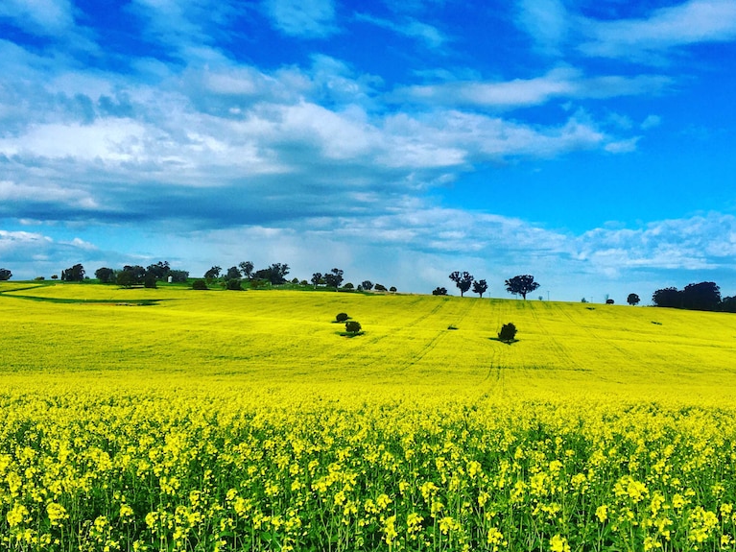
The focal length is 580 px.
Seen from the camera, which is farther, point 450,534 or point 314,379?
point 314,379

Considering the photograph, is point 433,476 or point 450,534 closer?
point 450,534

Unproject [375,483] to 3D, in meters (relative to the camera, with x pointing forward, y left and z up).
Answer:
(13.20, -0.17, -4.69)

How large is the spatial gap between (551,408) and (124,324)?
176 feet

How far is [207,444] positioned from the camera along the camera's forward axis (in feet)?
51.8

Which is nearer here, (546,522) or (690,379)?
(546,522)

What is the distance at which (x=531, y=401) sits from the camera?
30679mm

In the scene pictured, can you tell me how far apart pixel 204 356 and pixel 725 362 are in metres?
53.6

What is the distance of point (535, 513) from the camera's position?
9.95 meters

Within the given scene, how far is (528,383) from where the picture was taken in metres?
47.2

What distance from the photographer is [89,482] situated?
11.7 meters

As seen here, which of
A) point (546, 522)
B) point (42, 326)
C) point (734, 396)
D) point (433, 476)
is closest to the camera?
point (546, 522)

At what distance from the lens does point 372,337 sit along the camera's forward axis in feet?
222

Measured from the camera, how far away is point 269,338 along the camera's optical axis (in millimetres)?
62273

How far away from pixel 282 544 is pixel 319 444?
618 centimetres

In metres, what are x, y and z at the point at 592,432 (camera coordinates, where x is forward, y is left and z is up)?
(19.68, -7.56, -5.28)

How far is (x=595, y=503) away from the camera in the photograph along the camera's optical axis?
1192 cm

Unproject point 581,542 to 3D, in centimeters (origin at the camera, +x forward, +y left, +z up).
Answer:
(958, -351, -438)

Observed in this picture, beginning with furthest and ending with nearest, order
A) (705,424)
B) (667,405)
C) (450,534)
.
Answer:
(667,405) > (705,424) > (450,534)

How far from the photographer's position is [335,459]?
15.1 meters

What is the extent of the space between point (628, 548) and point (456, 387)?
111ft

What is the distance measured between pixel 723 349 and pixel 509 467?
232 ft

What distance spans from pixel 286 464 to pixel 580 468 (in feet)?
28.2
